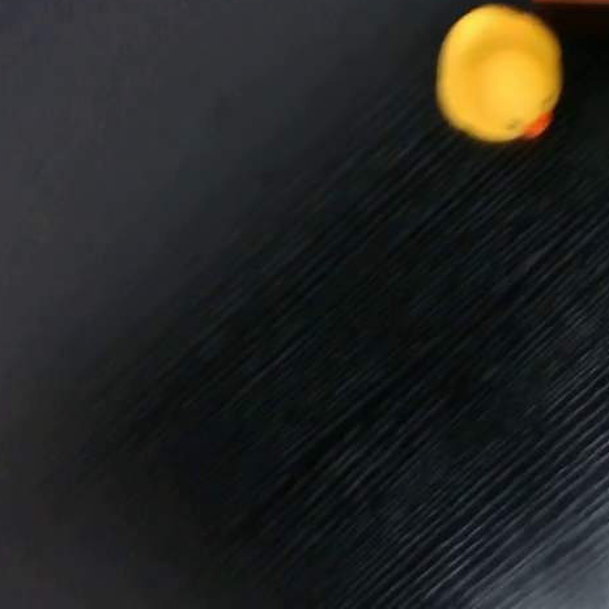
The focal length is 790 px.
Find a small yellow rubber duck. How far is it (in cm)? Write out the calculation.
Location: (501, 72)
Opposite edges: (438, 73), (561, 73)
Size in the image = 561 − 438 = 123 px
Physical size ≈ 4.8 cm
Depth = focal length × physical size ÷ size in the image = 790 × 4.8 ÷ 123 = 30.8 cm
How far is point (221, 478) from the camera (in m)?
0.345
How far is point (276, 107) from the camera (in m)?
0.337
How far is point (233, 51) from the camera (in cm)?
33.9
